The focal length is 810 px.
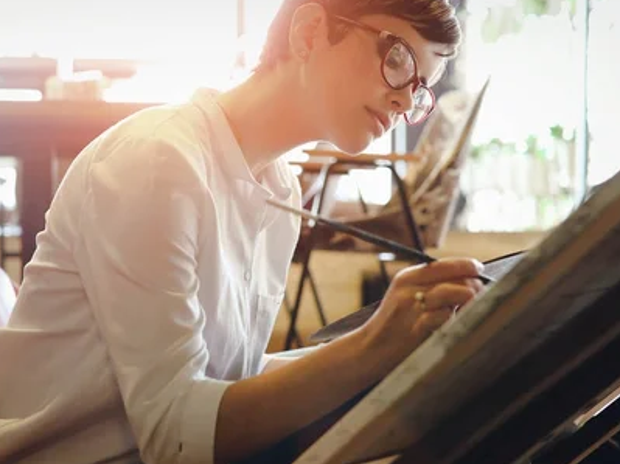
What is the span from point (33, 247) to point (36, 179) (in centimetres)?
19

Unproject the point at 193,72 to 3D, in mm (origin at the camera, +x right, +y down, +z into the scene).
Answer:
(-579, -796, 3982)

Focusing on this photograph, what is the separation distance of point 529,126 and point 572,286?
12.1 feet

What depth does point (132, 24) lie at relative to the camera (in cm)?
416

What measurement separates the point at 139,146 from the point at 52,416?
0.29 metres

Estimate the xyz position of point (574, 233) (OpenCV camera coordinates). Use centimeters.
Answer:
(13, 0, 41)

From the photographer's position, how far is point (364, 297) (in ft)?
12.6

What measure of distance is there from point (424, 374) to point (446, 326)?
0.03m

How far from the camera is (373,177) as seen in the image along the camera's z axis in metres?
4.28

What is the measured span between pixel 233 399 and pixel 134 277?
15cm

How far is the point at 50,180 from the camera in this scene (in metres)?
2.08

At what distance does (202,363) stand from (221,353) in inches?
4.2

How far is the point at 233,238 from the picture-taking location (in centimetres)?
94

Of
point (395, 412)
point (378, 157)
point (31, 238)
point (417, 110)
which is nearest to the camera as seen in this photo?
point (395, 412)

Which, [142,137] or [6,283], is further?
[6,283]

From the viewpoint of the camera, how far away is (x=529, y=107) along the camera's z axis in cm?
398

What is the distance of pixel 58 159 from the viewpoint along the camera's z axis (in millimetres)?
2177

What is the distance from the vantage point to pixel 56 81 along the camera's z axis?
2.28m

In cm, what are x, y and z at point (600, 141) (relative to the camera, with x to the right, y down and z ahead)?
(124, -38, 352)

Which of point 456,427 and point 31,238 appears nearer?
point 456,427

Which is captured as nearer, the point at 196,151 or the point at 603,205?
the point at 603,205

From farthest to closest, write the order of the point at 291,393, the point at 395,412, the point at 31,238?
1. the point at 31,238
2. the point at 291,393
3. the point at 395,412

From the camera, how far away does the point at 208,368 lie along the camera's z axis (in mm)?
903
